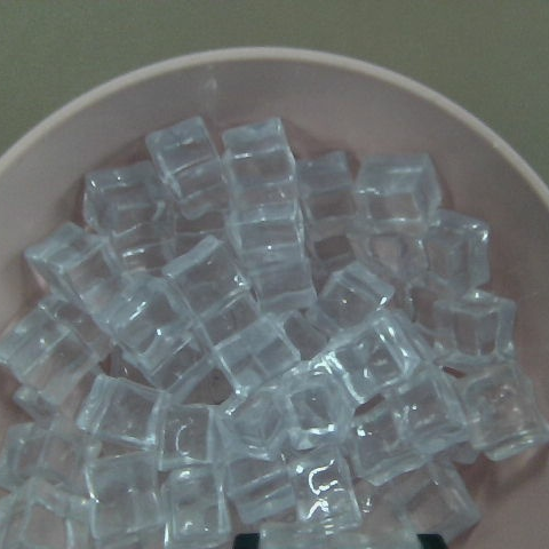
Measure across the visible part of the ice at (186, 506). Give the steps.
True size ≈ 2.0 cm
Edge pixels: (166, 508), (225, 505)
Size in the image = √((225 - 166)² + (508 - 505)²) = 59 px
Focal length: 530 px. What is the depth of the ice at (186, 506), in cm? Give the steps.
Distance from the camera = focal length · true size / size in the image = 530 · 2.0 / 59 = 18.0 cm
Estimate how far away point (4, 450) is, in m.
0.178
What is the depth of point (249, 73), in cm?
16.2
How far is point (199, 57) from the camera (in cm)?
15.5
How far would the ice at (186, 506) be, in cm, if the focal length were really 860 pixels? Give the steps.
Distance from the camera = focal length · true size / size in the image = 860 · 2.0 / 59 = 29.2 cm
